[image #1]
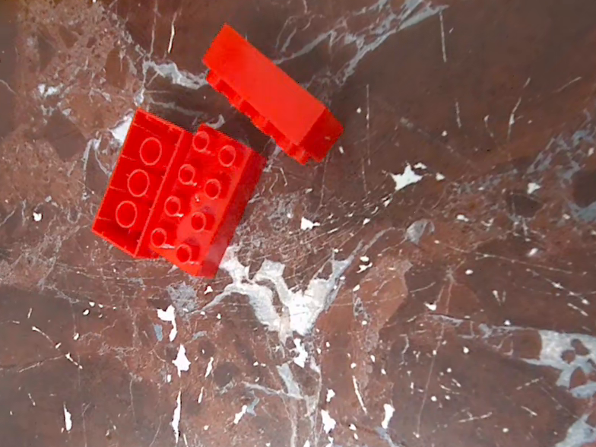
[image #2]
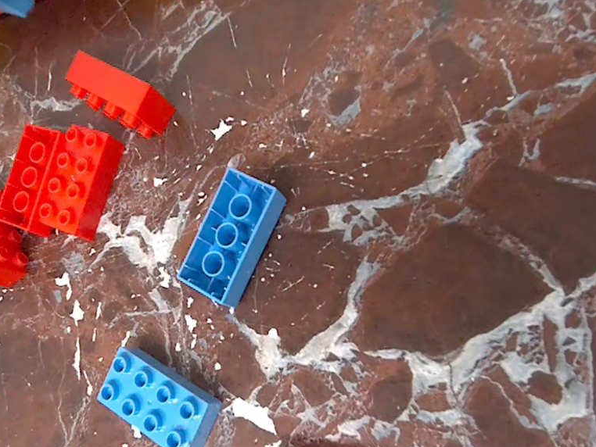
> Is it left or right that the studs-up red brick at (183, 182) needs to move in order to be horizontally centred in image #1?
Right
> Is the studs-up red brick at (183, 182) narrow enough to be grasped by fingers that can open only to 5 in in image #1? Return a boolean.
True
